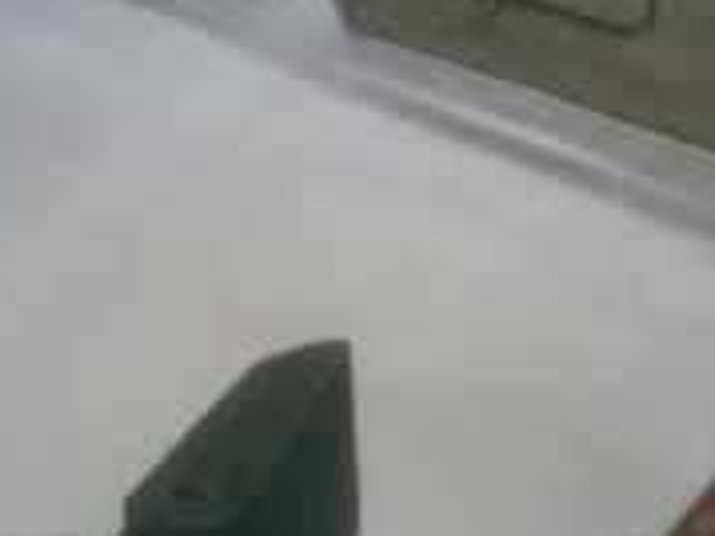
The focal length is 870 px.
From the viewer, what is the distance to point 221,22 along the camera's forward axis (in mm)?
306

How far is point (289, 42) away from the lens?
289 millimetres

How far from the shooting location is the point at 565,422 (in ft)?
0.593

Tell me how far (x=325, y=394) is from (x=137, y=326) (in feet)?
0.516

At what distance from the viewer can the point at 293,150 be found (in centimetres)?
25.9

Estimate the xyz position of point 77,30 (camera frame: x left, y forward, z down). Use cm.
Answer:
(9.2, 32.8, -8.0)

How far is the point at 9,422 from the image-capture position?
23.1 centimetres

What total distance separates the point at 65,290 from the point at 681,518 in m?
0.172

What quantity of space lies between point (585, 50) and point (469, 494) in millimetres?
112

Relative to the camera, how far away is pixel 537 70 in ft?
0.761

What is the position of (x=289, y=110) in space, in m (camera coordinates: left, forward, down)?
(0.018, 0.270, -0.046)

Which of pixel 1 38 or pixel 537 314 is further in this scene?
pixel 1 38

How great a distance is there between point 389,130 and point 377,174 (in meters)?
0.016

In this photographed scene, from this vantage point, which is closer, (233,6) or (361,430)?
(361,430)

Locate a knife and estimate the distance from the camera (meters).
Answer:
(709, 526), 0.145 meters

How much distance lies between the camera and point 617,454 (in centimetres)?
17.2

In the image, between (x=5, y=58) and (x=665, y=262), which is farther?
(x=5, y=58)

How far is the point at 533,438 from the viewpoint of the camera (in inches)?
7.13
